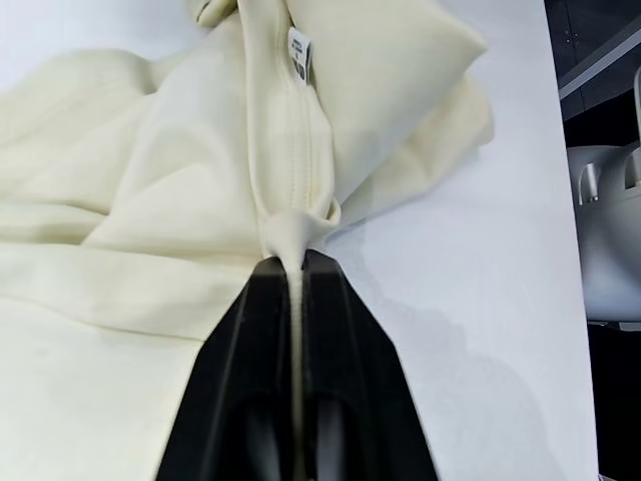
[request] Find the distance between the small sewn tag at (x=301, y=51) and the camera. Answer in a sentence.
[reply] It's about 0.109 metres away.
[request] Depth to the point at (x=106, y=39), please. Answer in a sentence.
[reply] I'd estimate 0.151 metres.
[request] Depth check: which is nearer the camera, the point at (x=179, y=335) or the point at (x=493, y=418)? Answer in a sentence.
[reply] It's the point at (x=179, y=335).
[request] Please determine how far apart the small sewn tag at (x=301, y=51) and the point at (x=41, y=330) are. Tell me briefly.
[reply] Straight line: 0.131 metres.
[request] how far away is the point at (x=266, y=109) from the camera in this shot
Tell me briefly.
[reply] Roughly 0.107 metres.
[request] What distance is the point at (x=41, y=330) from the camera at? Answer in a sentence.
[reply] The camera is 0.101 metres from the point at (x=41, y=330).
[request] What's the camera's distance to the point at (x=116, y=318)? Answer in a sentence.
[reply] I'd say 0.096 metres.
